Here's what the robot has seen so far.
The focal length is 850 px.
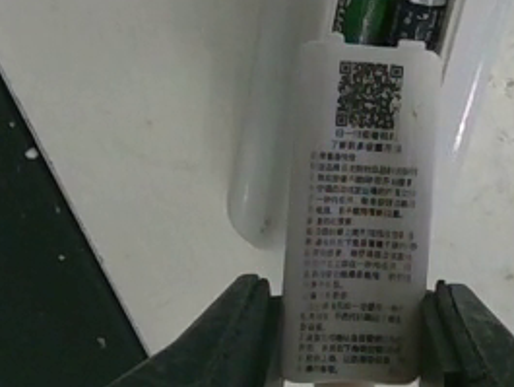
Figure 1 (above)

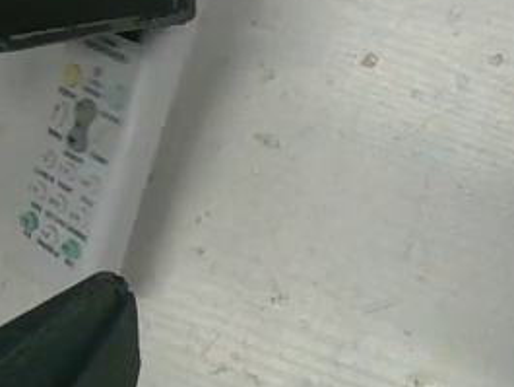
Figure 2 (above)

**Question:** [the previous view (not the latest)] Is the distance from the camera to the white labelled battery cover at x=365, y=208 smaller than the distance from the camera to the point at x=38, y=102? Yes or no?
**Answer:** yes

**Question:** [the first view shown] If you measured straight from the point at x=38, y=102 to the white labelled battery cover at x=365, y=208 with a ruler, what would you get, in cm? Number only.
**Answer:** 8.5

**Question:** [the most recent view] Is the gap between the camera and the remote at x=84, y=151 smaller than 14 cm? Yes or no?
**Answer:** no

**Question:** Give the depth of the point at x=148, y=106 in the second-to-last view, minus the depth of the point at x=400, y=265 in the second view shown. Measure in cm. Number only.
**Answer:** -9.0

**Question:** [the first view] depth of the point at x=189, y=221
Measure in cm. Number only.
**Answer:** 20.5

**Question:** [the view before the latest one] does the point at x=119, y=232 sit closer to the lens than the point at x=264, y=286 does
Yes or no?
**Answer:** no

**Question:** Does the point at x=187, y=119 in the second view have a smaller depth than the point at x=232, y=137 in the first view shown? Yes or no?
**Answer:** no

